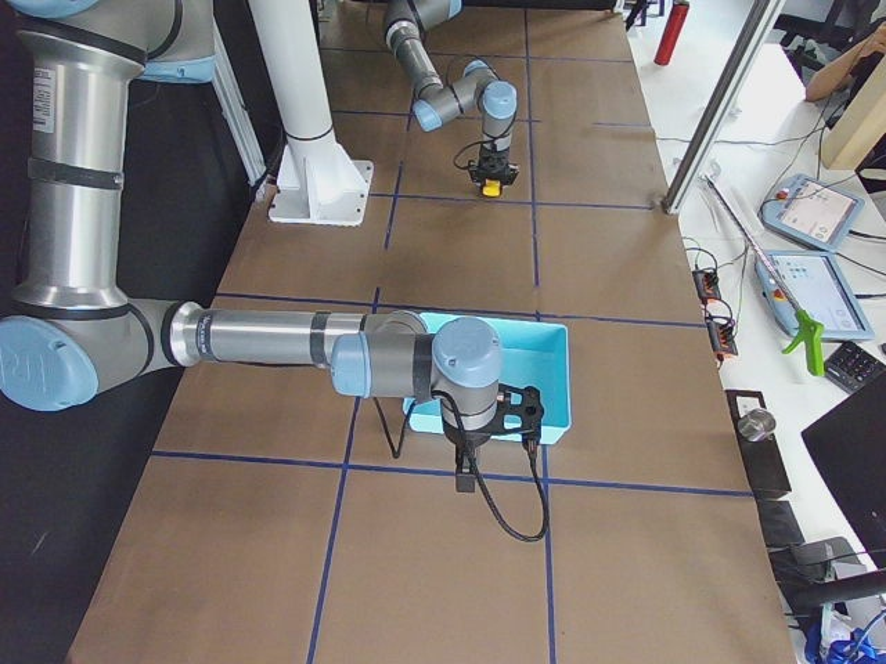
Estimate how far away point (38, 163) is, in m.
0.55
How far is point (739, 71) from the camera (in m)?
1.10
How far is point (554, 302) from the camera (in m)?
1.26
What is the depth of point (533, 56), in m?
1.95
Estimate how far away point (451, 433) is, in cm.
68.0
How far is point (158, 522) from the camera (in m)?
0.96
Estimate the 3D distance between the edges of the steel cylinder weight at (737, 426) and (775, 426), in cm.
8.8
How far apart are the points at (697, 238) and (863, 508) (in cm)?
85.7
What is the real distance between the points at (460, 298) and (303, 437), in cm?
49.2
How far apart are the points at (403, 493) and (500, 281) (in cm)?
57.8
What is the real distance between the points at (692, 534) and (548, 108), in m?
1.38
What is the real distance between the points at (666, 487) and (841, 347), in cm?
69.5
